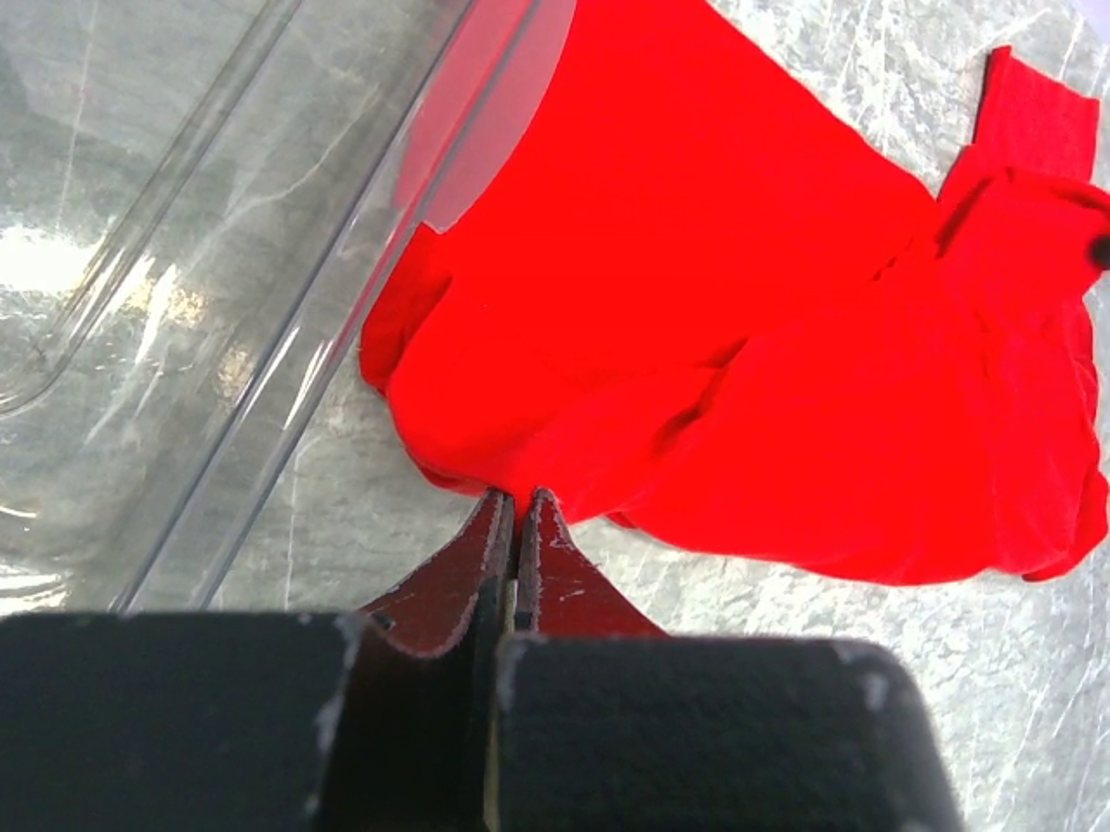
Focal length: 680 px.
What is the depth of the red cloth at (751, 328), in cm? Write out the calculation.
Real span ~ 25.6 cm
Endpoints: (715, 552), (792, 80)
Span in pixels = sqrt((792 - 715)**2 + (552 - 80)**2) = 478 px
Distance = focal length * real span / span in pixels = 680 * 25.6 / 478 = 36.4 cm
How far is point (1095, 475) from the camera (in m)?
0.51
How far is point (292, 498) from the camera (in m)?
0.25
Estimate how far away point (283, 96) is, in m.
0.24
